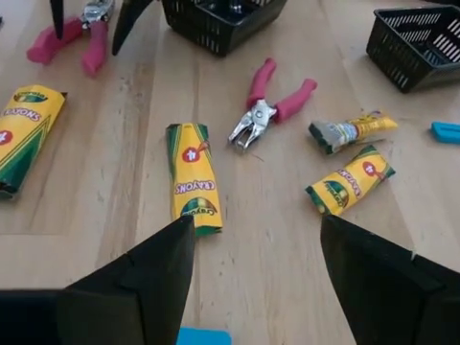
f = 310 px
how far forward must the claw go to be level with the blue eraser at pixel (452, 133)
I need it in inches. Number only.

9.8

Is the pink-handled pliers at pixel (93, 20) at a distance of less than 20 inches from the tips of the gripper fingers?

Yes

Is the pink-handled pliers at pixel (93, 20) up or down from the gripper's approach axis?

up

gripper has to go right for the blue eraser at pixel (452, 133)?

Yes

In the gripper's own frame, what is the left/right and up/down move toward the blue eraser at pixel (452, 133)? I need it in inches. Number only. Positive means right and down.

(9.6, 0.9)

